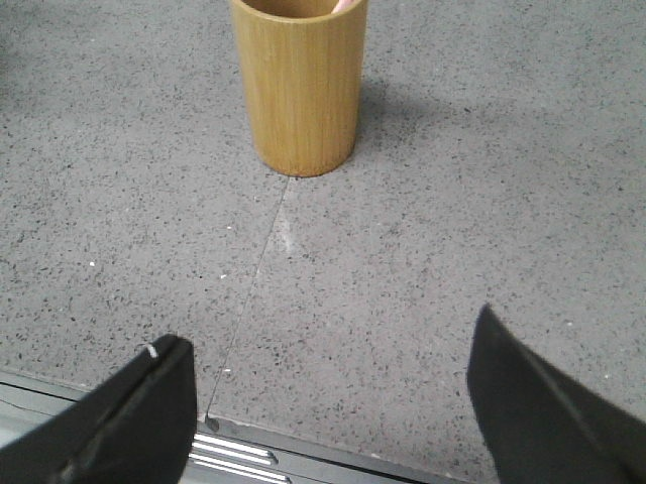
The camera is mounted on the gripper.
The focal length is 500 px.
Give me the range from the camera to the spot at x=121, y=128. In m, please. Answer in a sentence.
The z-distance from the camera to the spot at x=121, y=128 is 0.401 m.
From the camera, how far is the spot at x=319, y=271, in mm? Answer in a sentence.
The spot at x=319, y=271 sits 331 mm from the camera.
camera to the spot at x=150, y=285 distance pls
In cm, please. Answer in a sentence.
In camera coordinates, the spot at x=150, y=285 has a depth of 32.7 cm.
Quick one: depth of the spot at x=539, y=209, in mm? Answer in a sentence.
The estimated depth of the spot at x=539, y=209 from the camera is 355 mm.
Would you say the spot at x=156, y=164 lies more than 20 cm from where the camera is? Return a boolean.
true
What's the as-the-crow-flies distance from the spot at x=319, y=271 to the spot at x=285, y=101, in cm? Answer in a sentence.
The vector from the spot at x=319, y=271 to the spot at x=285, y=101 has a length of 11.2 cm.
